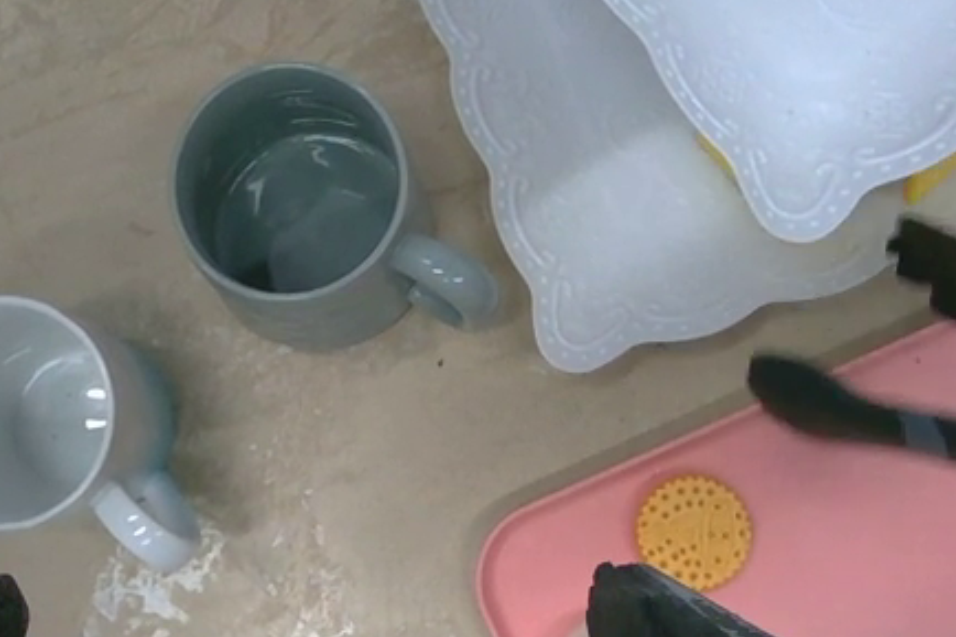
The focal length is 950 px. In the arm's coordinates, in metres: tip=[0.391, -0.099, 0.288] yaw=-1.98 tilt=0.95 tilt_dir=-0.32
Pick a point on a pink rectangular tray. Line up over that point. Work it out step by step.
Pink rectangular tray: pixel (924, 576)
Going straight down, the gripper lands at: (423, 550)
Error right in the picture ≈ 0.209 m
Error up in the picture ≈ -0.010 m
Picture right, in the arm's axes = (cos(yaw), sin(yaw)) = (cos(-1.98), sin(-1.98)) = (-0.398, -0.917)
Picture up, in the arm's axes = (-sin(yaw), cos(yaw)) = (0.917, -0.398)
Move = error right × picture right + error up × picture up = 0.209 × (-0.398, -0.917) + (-0.010) × (0.917, -0.398) = (-0.092, -0.188) m
New position = tip + move = (0.391, -0.099) + (-0.092, -0.188) = (0.299, -0.287) m
Length of the move = √((-0.092)² + (-0.188)²) = 0.209 m
Lined up before moving (within 0.02 m)? 0.209 ≥ 0.02, so no
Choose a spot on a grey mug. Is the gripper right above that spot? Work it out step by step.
Grey mug: pixel (300, 206)
Going straight down, the gripper lands at: (423, 550)
Error right in the picture ≈ -0.054 m
Error up in the picture ≈ 0.152 m
Picture right, in the arm's axes = (cos(yaw), sin(yaw)) = (cos(-1.98), sin(-1.98)) = (-0.398, -0.917)
Picture up, in the arm's axes = (-sin(yaw), cos(yaw)) = (0.917, -0.398)
Move = error right × picture right + error up × picture up = -0.054 × (-0.398, -0.917) + 0.152 × (0.917, -0.398) = (0.161, -0.011) m
New position = tip + move = (0.391, -0.099) + (0.161, -0.011) = (0.552, -0.110) m
Length of the move = √(0.161² + (-0.011)²) = 0.161 m
Lined up (within 0.02 m)? 0.161 ≥ 0.02, so no
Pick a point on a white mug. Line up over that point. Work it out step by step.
White mug: pixel (29, 400)
Going straight down, the gripper lands at: (423, 550)
Error right in the picture ≈ -0.178 m
Error up in the picture ≈ 0.067 m
Picture right, in the arm's axes = (cos(yaw), sin(yaw)) = (cos(-1.98), sin(-1.98)) = (-0.398, -0.917)
Picture up, in the arm's axes = (-sin(yaw), cos(yaw)) = (0.917, -0.398)
Move = error right × picture right + error up × picture up = -0.178 × (-0.398, -0.917) + 0.067 × (0.917, -0.398) = (0.132, 0.137) m
New position = tip + move = (0.391, -0.099) + (0.132, 0.137) = (0.523, 0.038) m
Length of the move = √(0.132² + 0.137²) = 0.190 m
Lined up before moving (within 0.02 m)? 0.190 ≥ 0.02, so no
